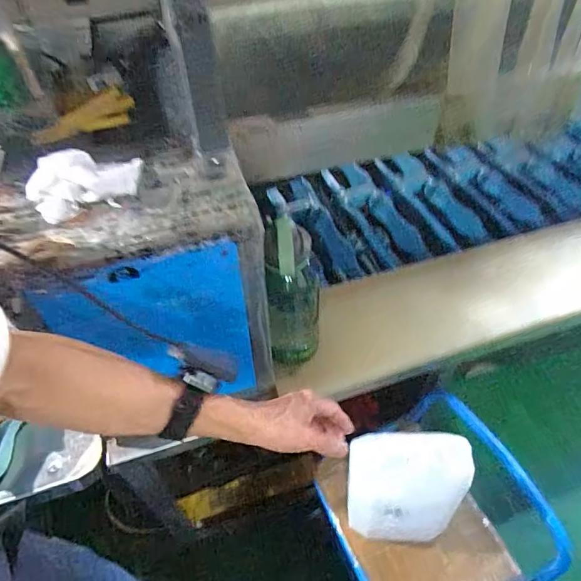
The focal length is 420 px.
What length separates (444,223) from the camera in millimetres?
1325

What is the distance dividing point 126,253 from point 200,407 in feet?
0.62

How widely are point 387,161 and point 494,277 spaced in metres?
0.52

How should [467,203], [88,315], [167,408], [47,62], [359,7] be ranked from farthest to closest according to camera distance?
[467,203] > [359,7] > [47,62] > [88,315] > [167,408]

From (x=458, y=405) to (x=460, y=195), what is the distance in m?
0.70

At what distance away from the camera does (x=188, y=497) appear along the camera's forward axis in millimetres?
1203

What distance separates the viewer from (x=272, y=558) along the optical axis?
115.6cm

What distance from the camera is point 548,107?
755mm

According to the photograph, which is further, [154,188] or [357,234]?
[357,234]

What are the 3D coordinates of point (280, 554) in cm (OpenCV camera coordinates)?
(-2.7, 72.1, 116.0)

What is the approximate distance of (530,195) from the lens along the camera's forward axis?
4.334ft

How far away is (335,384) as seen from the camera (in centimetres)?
79.6

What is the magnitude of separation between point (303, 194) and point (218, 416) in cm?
88.6

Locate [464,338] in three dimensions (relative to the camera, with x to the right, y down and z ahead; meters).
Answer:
(0.342, 0.094, 0.834)

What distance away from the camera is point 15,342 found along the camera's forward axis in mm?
342

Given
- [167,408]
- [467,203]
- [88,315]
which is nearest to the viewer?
[167,408]

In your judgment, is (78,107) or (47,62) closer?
(78,107)

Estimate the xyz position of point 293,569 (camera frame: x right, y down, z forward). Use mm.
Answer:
(9, 751, 1143)

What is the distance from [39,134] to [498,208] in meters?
1.24

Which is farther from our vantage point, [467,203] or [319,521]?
[467,203]

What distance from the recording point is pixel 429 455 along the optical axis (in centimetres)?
64.5

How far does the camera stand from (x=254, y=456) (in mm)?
1249

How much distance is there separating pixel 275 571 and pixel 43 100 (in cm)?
120.1
